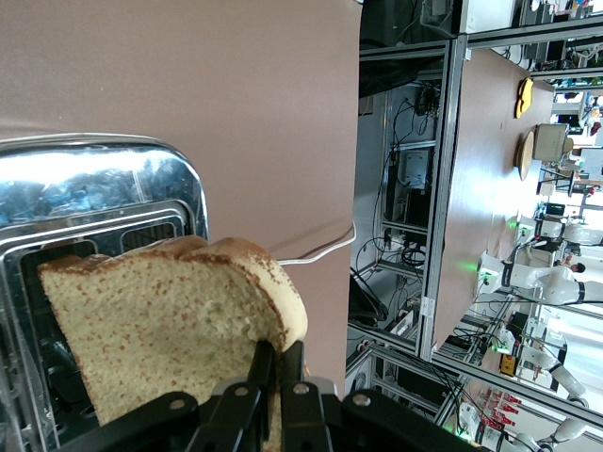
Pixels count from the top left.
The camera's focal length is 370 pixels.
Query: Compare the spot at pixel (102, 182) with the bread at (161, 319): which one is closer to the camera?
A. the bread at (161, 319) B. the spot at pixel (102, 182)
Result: A. the bread at (161, 319)
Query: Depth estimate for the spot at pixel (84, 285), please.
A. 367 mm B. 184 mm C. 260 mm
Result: B. 184 mm
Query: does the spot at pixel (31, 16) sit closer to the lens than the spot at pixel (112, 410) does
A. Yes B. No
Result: B. No
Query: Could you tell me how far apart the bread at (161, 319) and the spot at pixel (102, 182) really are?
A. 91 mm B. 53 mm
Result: A. 91 mm
